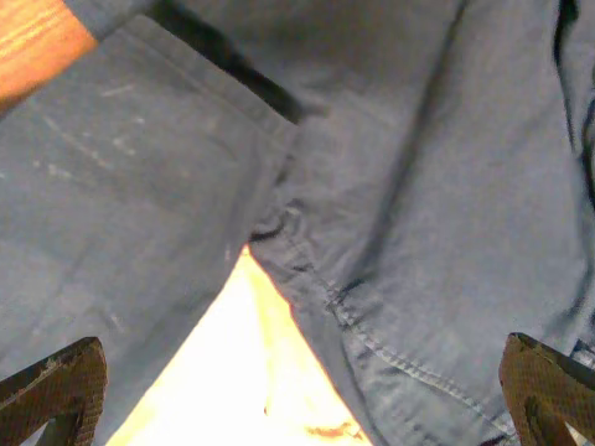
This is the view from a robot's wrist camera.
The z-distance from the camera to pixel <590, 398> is 6.8 cm.
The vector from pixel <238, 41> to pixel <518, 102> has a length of 15.9 cm.
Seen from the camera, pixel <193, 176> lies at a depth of 25.5 cm.
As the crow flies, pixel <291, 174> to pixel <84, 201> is 13.9 cm.
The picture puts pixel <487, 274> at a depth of 23.1 cm.
